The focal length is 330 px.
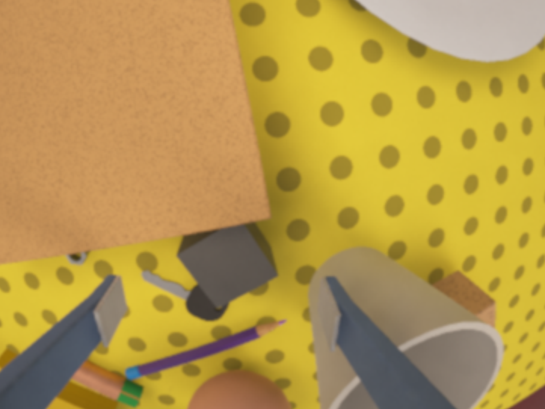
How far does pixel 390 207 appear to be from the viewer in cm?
18.3

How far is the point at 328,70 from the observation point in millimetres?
158

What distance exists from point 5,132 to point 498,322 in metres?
0.351

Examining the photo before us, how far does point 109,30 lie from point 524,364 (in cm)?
43.4

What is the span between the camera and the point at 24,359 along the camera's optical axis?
0.207 feet

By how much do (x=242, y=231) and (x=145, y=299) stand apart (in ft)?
0.287

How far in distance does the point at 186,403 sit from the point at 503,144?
0.285m

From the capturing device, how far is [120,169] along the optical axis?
0.115m

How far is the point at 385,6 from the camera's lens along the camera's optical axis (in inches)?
5.14

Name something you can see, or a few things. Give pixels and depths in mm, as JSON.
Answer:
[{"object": "key", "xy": [190, 298], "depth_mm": 183}, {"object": "pencil", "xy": [201, 350], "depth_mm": 190}, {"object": "cube", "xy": [228, 261], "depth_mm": 145}, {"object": "box", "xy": [79, 55], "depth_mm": 100}, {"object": "battery", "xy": [109, 384], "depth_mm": 184}, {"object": "cup", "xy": [406, 325], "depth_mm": 103}]

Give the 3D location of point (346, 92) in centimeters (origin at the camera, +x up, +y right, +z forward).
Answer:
(5.7, 3.8, 16.2)

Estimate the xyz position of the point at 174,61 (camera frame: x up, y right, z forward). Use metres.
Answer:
(0.050, -0.034, 0.106)

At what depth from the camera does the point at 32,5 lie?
9.1 centimetres

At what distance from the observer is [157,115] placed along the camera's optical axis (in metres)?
0.111

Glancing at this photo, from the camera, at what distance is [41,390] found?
0.210 feet
